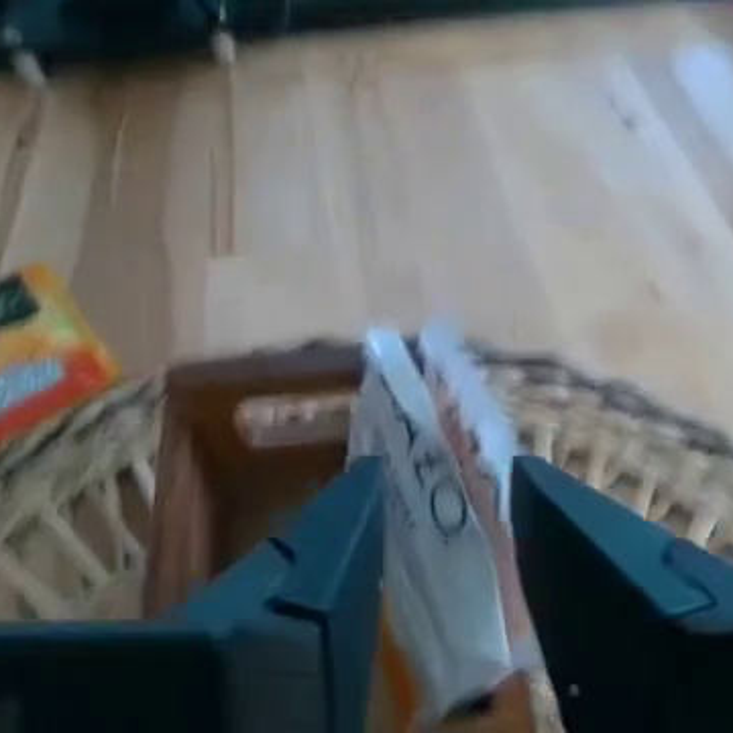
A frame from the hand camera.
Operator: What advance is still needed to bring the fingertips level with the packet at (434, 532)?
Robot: 0.4 inches ahead.
